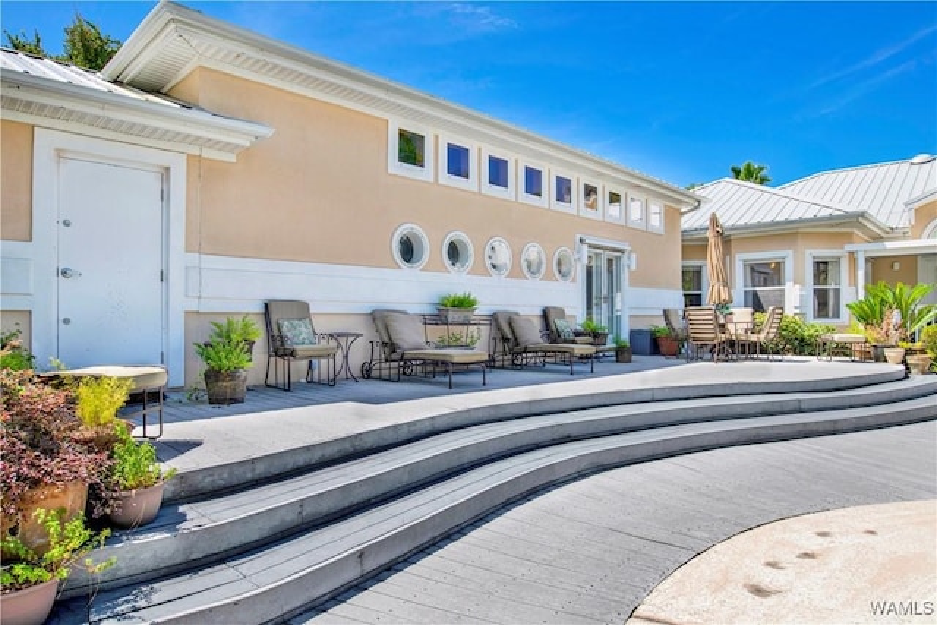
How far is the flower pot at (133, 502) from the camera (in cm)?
274.5
